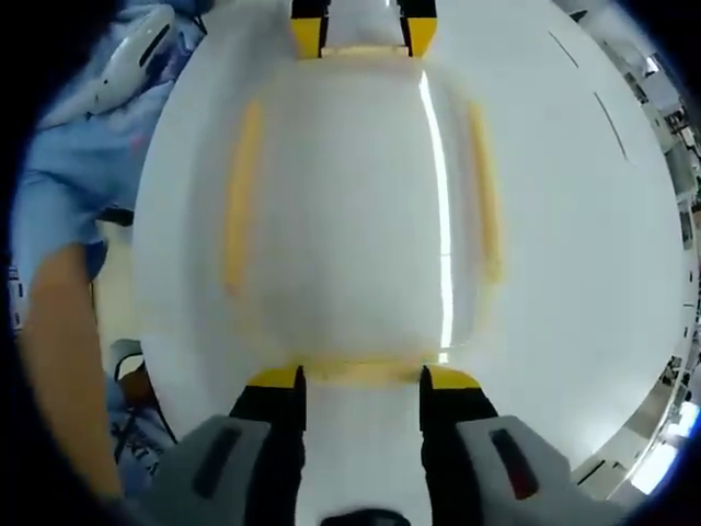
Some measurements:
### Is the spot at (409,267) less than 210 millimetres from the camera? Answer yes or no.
Yes.

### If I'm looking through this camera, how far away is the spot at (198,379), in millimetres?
120 millimetres.

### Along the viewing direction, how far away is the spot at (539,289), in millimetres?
122 millimetres.

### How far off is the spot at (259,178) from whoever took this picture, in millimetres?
122 millimetres.

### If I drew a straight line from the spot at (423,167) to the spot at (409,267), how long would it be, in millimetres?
60 millimetres.

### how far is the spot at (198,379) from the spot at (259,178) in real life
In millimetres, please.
146 millimetres.

